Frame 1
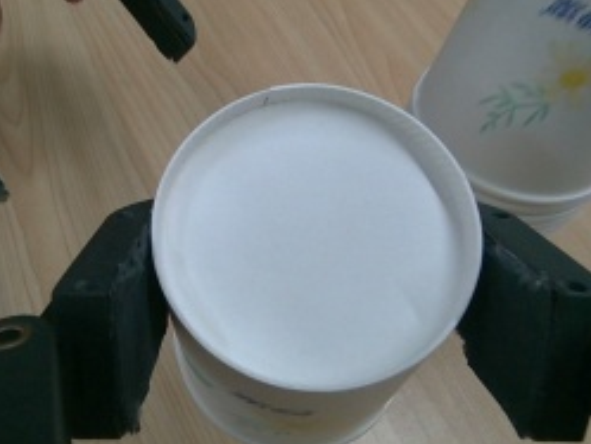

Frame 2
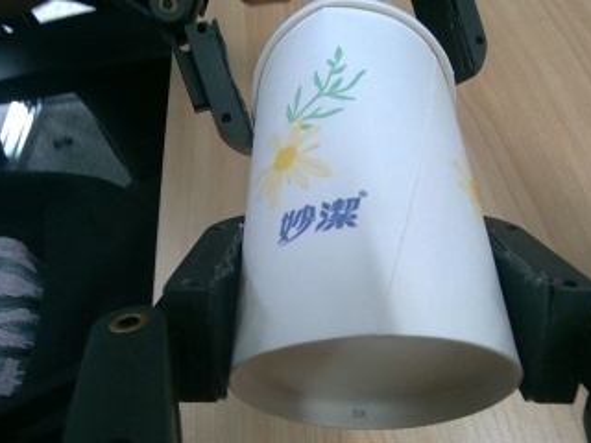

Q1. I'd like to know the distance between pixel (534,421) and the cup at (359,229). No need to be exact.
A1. roughly 17cm

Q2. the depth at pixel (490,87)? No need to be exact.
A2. roughly 28cm

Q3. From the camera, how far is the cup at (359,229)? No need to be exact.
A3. roughly 7cm

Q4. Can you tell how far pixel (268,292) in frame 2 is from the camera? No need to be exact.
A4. roughly 7cm

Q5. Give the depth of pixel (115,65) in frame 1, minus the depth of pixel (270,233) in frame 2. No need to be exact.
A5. 24cm

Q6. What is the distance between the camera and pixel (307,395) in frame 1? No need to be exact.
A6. roughly 7cm

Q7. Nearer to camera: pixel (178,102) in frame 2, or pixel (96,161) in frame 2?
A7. pixel (178,102) in frame 2

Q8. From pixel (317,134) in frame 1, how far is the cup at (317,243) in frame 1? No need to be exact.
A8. roughly 2cm

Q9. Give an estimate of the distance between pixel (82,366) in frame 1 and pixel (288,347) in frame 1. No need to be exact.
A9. roughly 3cm

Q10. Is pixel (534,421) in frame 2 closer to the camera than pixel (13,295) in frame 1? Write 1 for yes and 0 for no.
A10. 1

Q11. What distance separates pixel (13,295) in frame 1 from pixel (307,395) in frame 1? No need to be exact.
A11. roughly 21cm

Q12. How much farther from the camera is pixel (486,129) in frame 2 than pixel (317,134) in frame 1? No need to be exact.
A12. 17cm

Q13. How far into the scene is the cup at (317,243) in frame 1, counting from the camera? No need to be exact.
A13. roughly 9cm

